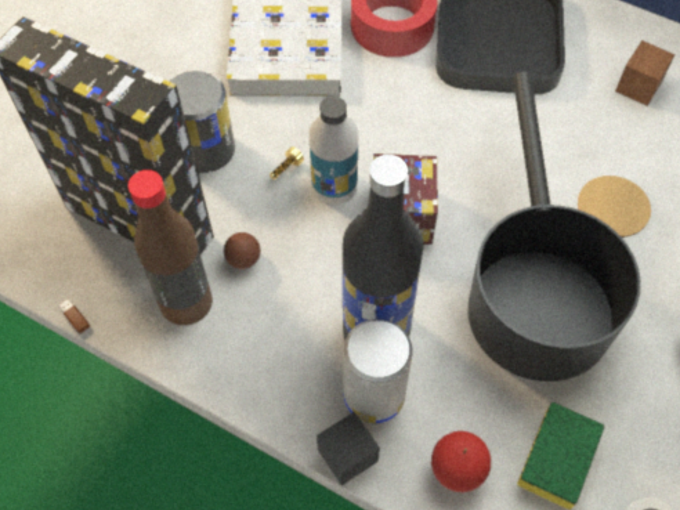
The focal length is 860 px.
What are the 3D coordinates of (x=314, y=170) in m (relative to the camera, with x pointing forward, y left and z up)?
(1.009, 0.030, 0.098)

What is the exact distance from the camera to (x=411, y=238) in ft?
2.543

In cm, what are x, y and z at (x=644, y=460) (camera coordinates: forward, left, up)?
(88.7, -31.6, -21.4)

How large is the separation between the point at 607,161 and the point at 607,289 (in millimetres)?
195

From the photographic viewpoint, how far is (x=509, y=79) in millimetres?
1116

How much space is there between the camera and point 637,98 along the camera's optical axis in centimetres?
112.4

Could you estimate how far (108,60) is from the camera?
2.663ft

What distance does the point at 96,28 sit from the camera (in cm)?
119.9

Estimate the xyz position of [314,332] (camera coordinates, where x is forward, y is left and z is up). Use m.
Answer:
(0.963, 0.028, -0.086)

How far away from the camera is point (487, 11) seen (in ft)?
3.968

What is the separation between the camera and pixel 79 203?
1013 millimetres

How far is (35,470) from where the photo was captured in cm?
180.0

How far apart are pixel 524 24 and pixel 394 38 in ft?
0.643

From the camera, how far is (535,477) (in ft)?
2.790
